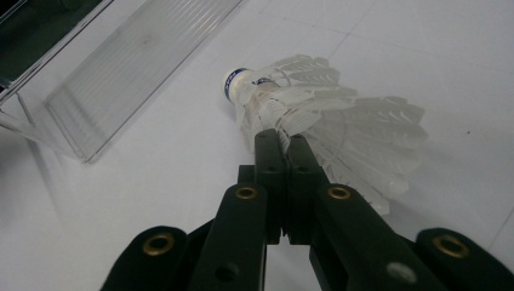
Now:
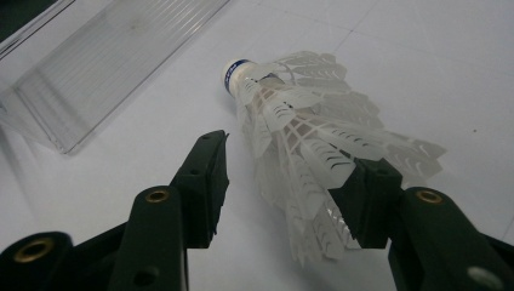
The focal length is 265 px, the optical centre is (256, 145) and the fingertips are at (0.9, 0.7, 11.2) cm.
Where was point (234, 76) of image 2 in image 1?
[234, 84]
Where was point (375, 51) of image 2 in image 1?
[370, 53]
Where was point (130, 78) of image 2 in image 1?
[142, 90]
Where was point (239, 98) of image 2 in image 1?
[238, 103]
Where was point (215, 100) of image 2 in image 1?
[217, 107]
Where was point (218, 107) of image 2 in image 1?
[220, 113]
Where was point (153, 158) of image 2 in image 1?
[161, 165]
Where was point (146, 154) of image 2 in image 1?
[154, 161]
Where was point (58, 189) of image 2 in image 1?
[80, 195]
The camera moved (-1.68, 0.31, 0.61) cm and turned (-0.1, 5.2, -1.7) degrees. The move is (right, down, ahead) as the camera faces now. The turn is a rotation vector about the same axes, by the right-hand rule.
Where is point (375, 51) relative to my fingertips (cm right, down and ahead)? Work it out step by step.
In image 1: (370, 53)
Lens distortion: small
With the camera's turn undone = (370, 53) rotated by (0.1, -5.2, 1.7) degrees = (345, 59)
Shift in x = 345 − 375 = -30 px
Pixels from centre = 345 − 256 = 89 px
Depth = (focal length × move right − pixels from centre × move ahead) / shift = (265 × (-1.68) − 89 × 0.61) / (-30) = (-445.2 − 54.29) / (-30) = -499.49 / (-30) = 16.6 cm
Right of the camera = (x − centre x) × depth / focal length = (375 − 256) × 16.6 / 265 = 7.5 cm
Down from the camera = (y − centre y) × depth / focal length = (51 − 145) × 16.6 / 265 = -5.9 cm
From the fingertips = (right, down, depth) − fingertips = (7.5, -5.9, 16.6) − (0.9, 0.7, 11.2) = (6.6, -6.6, 5.4) cm
If I closed now, would that point be between the fingertips? no
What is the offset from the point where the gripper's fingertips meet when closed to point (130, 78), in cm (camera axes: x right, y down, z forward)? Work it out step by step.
In image 1: (142, 90)
Lens distortion: small
With the camera's turn undone = (142, 90) rotated by (0.1, -5.2, 1.7) degrees = (114, 83)
Shift in x = 114 − 130 = -16 px
Pixels from centre = 114 − 256 = -142 px
Depth = (focal length × move right − pixels from centre × move ahead) / shift = (265 × (-1.68) − (-142) × 0.61) / (-16) = (-445.2 − (-86.62)) / (-16) = -358.58 / (-16) = 22.4 cm
Right of the camera ≈ -10.8 cm
Down from the camera ≈ -5.7 cm
From the fingertips = (right, down, depth) − fingertips = (-10.8, -5.7, 22.4) − (0.9, 0.7, 11.2) = (-11.7, -6.4, 11.2) cm
If I closed now, would that point be between the fingertips? no
